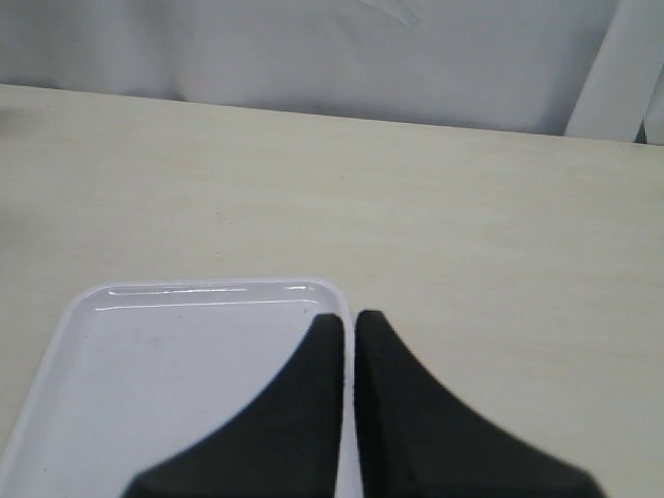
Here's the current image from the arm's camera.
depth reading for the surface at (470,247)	46.8 centimetres
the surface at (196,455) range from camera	6.2 centimetres
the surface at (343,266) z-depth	43.5 centimetres
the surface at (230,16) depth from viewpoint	61.4 centimetres
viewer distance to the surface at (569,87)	62.3 centimetres
